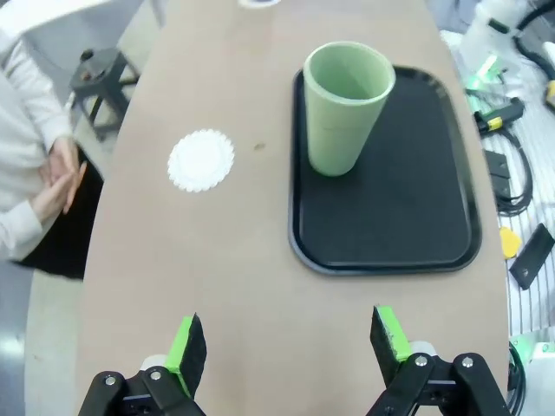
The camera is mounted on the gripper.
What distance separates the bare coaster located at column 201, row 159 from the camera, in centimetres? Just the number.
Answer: 43.5
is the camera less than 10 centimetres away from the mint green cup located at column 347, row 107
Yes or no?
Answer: No.
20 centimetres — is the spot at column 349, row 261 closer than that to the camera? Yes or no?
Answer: No.
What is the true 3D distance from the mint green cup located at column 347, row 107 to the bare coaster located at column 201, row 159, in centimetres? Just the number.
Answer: 24.0
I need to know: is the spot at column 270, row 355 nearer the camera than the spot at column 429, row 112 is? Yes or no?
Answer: Yes.
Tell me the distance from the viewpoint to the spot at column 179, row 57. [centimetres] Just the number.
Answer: 52.2
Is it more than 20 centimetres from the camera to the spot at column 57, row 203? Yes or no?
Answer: Yes.
